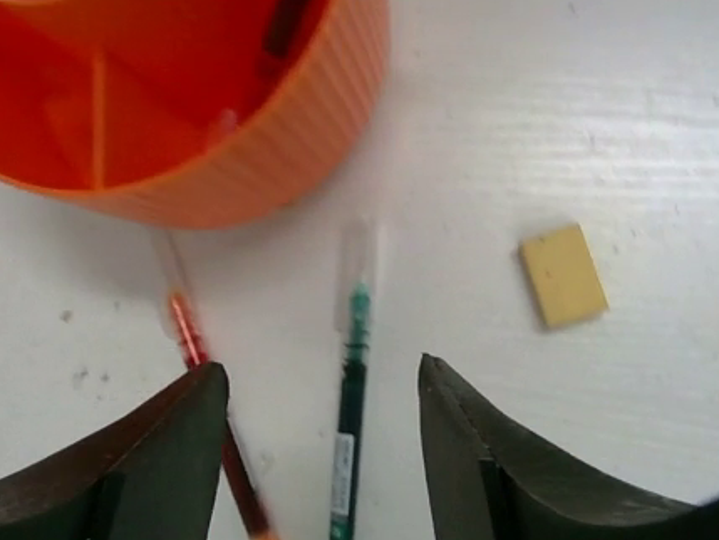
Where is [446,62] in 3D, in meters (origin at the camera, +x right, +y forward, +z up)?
(0.034, 0.260, 0.080)

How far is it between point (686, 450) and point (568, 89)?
0.14 metres

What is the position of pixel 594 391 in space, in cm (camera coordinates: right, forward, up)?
(8.3, 23.6, -4.3)

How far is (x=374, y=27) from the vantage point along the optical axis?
0.673 ft

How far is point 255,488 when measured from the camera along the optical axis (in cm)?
25.4

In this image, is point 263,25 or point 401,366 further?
point 401,366

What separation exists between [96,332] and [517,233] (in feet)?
0.58

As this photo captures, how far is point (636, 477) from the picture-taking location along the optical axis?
230 mm

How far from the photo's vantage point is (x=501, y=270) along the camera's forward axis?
0.810ft

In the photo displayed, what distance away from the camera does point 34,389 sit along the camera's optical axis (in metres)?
0.28

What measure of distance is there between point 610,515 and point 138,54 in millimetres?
176

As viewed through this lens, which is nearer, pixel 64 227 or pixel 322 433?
pixel 322 433

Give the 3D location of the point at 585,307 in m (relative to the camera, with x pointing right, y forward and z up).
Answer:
(0.080, 0.236, -0.013)

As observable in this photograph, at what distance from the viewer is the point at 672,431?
229mm

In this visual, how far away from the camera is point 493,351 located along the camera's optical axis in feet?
0.80

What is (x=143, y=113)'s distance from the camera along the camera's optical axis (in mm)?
201

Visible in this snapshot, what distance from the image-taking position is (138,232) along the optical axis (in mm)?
276

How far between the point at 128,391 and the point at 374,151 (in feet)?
0.46

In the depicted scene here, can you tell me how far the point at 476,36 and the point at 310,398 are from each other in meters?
0.15

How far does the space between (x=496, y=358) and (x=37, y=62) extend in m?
0.19

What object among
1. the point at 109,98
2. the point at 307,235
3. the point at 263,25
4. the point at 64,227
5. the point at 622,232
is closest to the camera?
the point at 109,98

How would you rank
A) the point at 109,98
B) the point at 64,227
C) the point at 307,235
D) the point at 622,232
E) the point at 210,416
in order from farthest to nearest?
the point at 64,227
the point at 307,235
the point at 622,232
the point at 109,98
the point at 210,416
